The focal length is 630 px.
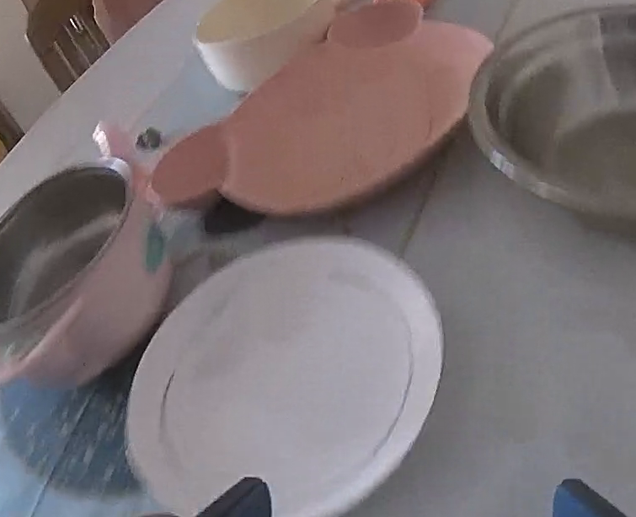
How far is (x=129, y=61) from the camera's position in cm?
64.6

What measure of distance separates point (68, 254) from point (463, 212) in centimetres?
23.7

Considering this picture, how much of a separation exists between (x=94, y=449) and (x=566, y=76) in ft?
1.094

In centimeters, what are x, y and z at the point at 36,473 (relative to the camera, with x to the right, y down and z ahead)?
(-16.0, 11.2, 30.9)

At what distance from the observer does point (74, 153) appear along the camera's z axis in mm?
538

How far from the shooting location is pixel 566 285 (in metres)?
0.273

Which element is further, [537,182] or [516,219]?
[516,219]

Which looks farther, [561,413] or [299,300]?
[299,300]

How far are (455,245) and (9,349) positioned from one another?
22.8 centimetres

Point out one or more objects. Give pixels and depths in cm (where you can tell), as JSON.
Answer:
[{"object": "pink mouse-shaped plate", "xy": [335, 132], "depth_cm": 40.7}, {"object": "steel liner", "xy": [57, 284]}, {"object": "cream bowl", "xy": [259, 27]}, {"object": "small white plate", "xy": [289, 373], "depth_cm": 29.5}]

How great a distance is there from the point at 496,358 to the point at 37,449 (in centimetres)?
25.4

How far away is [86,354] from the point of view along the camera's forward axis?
0.297 metres

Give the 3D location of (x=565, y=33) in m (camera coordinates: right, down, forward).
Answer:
(0.139, -0.136, 0.331)

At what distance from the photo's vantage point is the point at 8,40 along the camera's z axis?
1.972 metres

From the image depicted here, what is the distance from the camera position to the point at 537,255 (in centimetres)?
29.0

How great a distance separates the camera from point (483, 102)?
0.298 m

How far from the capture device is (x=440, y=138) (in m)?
0.325

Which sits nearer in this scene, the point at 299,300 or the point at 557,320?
the point at 557,320
